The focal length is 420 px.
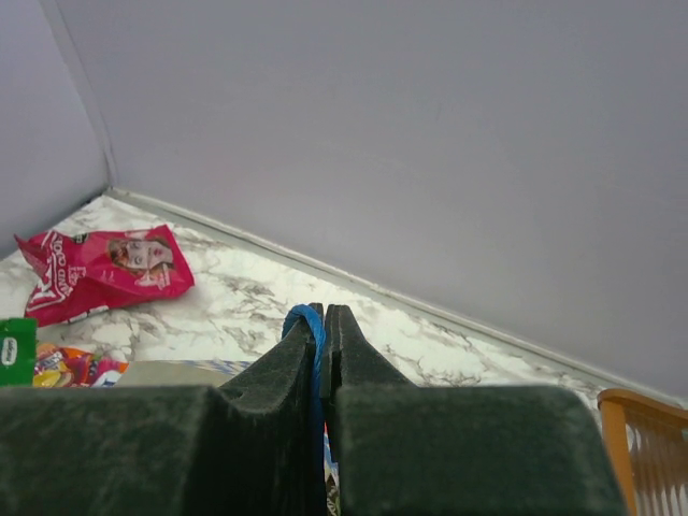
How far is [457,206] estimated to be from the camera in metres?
0.60

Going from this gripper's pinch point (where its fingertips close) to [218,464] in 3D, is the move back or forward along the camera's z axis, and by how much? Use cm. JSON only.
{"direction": "back", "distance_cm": 11.6}

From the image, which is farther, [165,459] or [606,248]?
[606,248]

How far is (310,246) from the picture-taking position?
77.2 cm

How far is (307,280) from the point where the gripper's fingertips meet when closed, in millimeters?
595

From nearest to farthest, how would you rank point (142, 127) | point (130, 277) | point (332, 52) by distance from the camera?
point (332, 52), point (130, 277), point (142, 127)

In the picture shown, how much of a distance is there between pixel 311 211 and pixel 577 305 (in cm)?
44.0

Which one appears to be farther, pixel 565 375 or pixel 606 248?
pixel 565 375

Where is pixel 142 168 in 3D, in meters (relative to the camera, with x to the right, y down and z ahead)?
(-0.399, -0.180, 0.824)

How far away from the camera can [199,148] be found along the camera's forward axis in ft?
2.40

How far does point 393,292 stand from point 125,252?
44.8 cm

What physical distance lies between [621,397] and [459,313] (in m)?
0.30

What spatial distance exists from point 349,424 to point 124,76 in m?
0.82

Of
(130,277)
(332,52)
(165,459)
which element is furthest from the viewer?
(130,277)

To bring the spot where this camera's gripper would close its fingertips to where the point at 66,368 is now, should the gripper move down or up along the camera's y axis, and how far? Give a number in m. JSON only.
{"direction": "down", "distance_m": 0.124}

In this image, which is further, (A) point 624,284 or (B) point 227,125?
(B) point 227,125

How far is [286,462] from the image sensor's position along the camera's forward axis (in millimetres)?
57

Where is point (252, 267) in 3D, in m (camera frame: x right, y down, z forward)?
(-0.166, 0.013, 0.750)

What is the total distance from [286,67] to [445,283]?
0.41 m

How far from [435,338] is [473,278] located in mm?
112

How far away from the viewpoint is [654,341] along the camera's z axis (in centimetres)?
61.0

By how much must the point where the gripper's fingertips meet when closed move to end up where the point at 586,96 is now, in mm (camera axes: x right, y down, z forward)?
(268, -196, 306)

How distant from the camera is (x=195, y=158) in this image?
0.75 metres

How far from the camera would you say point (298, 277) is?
0.74 meters

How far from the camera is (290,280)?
2.417 ft

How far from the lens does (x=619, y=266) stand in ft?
1.83

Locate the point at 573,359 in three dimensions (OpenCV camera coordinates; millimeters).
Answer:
(367, 161, 677)
